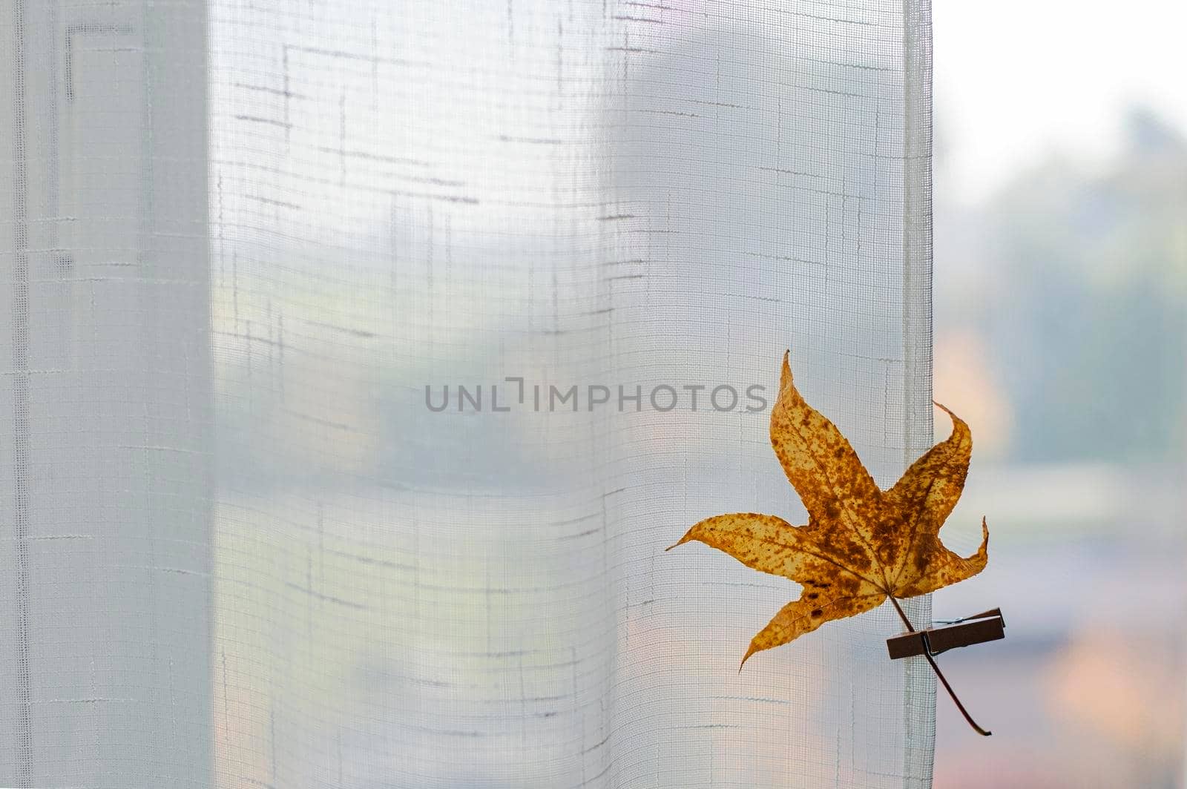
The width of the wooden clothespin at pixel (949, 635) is 0.3 inches.
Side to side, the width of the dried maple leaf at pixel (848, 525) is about 3.6 inches.
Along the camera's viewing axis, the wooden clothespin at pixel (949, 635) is 13.9 inches out.
